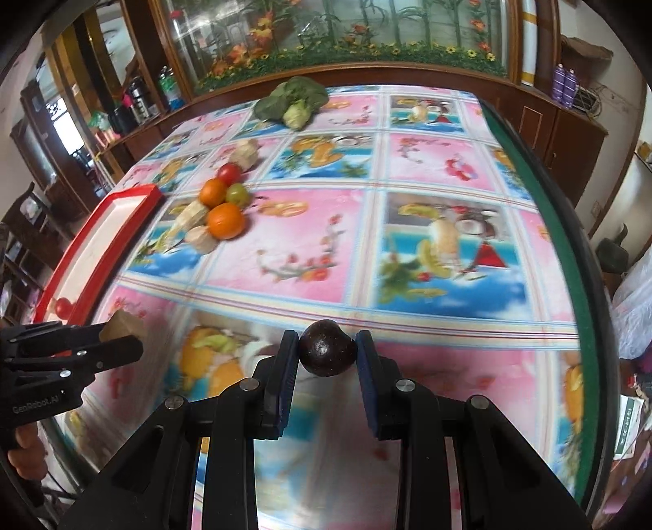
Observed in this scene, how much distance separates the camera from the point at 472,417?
0.055 m

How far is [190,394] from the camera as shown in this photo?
144 millimetres

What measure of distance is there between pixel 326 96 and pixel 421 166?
0.721 feet

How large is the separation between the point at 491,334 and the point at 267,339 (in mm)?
152

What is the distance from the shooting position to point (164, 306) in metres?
0.193

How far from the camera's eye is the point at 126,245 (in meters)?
0.266

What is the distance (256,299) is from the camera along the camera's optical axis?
0.183 meters

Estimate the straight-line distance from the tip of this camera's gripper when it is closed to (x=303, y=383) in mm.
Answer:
36

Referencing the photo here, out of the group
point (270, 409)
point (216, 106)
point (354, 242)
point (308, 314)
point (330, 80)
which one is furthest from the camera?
point (216, 106)

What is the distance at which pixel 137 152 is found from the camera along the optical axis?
1231 mm

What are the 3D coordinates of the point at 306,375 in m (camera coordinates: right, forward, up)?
(-0.011, 0.144, -0.063)

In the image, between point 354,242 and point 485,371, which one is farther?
point 354,242

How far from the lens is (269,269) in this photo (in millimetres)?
197

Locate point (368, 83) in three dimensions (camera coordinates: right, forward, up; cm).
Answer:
(20.5, 90.0, 86.7)

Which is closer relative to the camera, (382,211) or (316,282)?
(316,282)

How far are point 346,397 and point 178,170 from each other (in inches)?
17.33

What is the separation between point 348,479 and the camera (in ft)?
0.334

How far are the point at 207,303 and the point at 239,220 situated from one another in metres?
0.078

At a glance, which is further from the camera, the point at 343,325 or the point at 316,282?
the point at 316,282

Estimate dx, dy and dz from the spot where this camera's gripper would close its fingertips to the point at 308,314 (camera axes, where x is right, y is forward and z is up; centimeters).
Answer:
(-1.2, 4.0, 0.8)

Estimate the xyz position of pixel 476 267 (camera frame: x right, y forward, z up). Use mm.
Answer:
(117, 167, 4)

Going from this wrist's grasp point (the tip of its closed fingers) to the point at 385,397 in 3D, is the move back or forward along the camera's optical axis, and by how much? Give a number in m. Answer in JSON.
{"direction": "back", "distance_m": 0.059}

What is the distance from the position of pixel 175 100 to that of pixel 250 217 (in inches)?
58.71

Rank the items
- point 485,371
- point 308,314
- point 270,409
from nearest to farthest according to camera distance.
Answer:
point 270,409, point 485,371, point 308,314

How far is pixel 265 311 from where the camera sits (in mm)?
176

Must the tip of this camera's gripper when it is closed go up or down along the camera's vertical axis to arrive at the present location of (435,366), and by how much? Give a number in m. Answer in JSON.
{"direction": "down", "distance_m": 0.020}

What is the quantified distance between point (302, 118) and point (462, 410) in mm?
403
